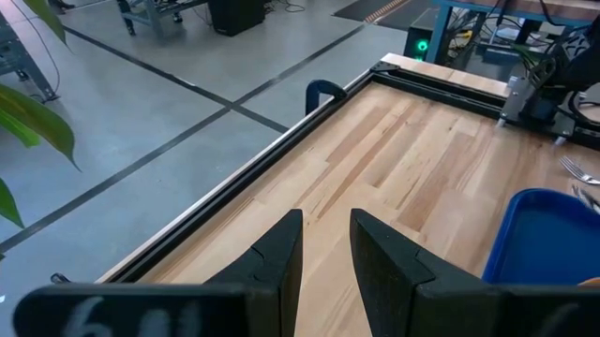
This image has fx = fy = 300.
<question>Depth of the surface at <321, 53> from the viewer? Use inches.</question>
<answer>121 inches</answer>
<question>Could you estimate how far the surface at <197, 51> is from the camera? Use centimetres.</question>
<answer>319 centimetres</answer>
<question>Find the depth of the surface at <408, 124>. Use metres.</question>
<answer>0.65 metres</answer>
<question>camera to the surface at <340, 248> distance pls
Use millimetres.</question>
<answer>441 millimetres</answer>
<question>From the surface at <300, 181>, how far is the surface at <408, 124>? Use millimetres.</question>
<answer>283 millimetres</answer>
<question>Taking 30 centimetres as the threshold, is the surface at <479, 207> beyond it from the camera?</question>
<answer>yes</answer>
